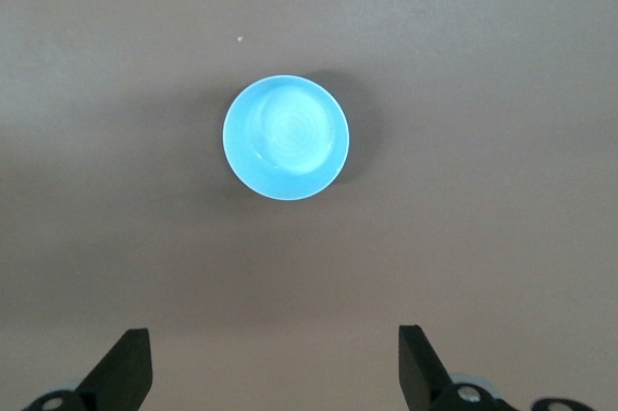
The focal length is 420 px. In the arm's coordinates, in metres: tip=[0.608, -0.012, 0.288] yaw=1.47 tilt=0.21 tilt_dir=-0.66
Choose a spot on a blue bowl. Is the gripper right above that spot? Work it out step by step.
Blue bowl: at (284, 127)
Spot straight below the gripper: (320, 159)
Gap right in the image ≈ -0.037 m
Gap up in the image ≈ 0.032 m
Image right, in the arm's axes = (cos(yaw), sin(yaw)) = (cos(1.47), sin(1.47)) = (0.101, 0.995)
Image up, in the arm's axes = (-sin(yaw), cos(yaw)) = (-0.995, 0.101)
Move = gap right × image right + gap up × image up = -0.037 × (0.101, 0.995) + 0.032 × (-0.995, 0.101) = (-0.036, -0.034) m
New position = tip + move = (0.608, -0.012) + (-0.036, -0.034) = (0.572, -0.046) m
Distance to move = √((-0.036)² + (-0.034)²) = 0.050 m
Lined up (within 0.02 m)? 0.050 ≥ 0.02, so no
